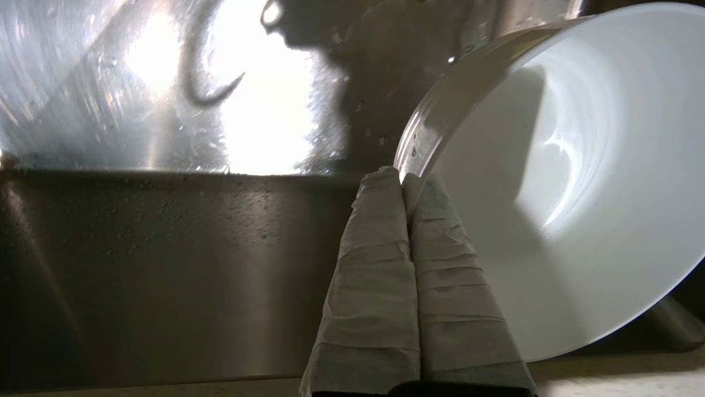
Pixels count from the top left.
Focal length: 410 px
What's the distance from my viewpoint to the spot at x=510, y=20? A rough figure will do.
About 33 centimetres.
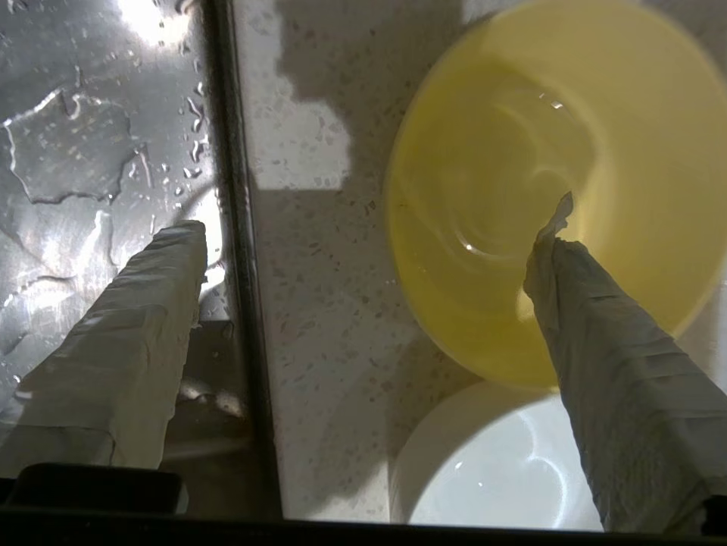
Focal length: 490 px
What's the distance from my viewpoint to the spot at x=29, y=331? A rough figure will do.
About 36 centimetres.
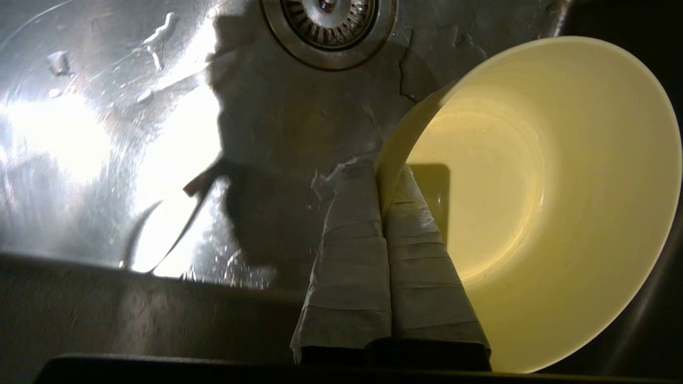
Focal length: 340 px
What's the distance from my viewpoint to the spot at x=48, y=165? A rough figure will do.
About 25 centimetres.
